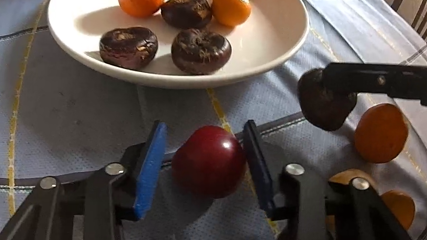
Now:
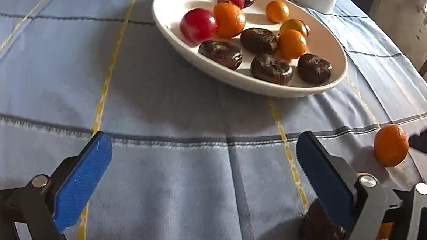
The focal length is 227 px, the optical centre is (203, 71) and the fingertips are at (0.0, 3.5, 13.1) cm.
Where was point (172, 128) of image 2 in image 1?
[84, 159]
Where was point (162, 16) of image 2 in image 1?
[61, 14]
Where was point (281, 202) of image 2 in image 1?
[238, 230]
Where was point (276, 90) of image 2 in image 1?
[207, 81]
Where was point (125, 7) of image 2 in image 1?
[35, 12]
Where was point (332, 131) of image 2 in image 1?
[301, 112]
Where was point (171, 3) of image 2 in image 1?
out of view
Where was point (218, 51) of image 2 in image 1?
[118, 44]
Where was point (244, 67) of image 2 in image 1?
[164, 53]
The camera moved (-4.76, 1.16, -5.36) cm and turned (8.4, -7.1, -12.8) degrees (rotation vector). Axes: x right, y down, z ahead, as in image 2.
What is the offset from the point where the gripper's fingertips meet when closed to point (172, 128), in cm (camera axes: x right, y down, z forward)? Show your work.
In image 1: (84, 159)
Lens distortion: too large to triangulate
Estimated depth: about 17.6 cm
Right of the camera = (x - centre x) * depth / focal length = (172 - 203) * 17.6 / 227 = -2.4 cm
Down from the camera = (y - centre y) * depth / focal length = (128 - 71) * 17.6 / 227 = 4.4 cm
From the fingertips = (right, down, depth) - fingertips = (-2.4, 4.4, 17.6) - (0.0, 3.5, 13.1) = (-2.4, 0.9, 4.5) cm
Between the fingers? no
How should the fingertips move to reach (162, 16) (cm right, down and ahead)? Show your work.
In image 1: (61, 14)
Lens distortion: too large to triangulate
Estimated depth: about 24.8 cm
Right of the camera: about -4.6 cm
Down from the camera: about -6.1 cm
From the fingertips = (right, down, depth) - fingertips = (-4.6, -6.1, 24.8) - (0.0, 3.5, 13.1) = (-4.6, -9.6, 11.7) cm
Between the fingers? no
